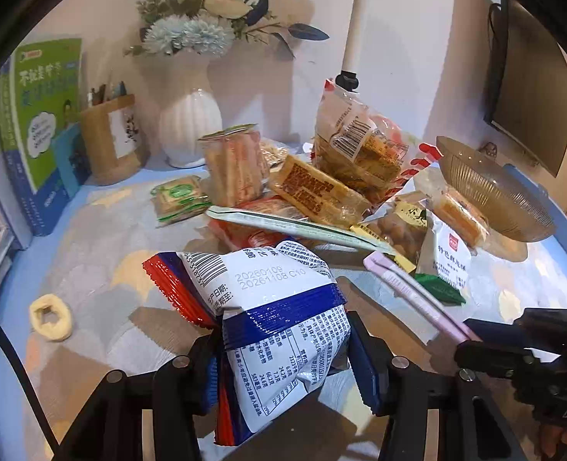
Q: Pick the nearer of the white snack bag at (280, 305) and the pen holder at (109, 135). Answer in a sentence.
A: Between the pen holder at (109, 135) and the white snack bag at (280, 305), the nearer to the camera turns out to be the white snack bag.
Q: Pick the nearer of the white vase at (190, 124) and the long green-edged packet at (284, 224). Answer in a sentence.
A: Between the long green-edged packet at (284, 224) and the white vase at (190, 124), the nearer to the camera turns out to be the long green-edged packet.
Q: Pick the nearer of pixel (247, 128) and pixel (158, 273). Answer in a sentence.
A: Between pixel (158, 273) and pixel (247, 128), the nearer to the camera turns out to be pixel (158, 273).
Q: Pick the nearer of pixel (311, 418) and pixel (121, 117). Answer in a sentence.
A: Between pixel (121, 117) and pixel (311, 418), the nearer to the camera turns out to be pixel (311, 418).
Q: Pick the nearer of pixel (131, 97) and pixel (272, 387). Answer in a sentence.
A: Between pixel (272, 387) and pixel (131, 97), the nearer to the camera turns out to be pixel (272, 387).
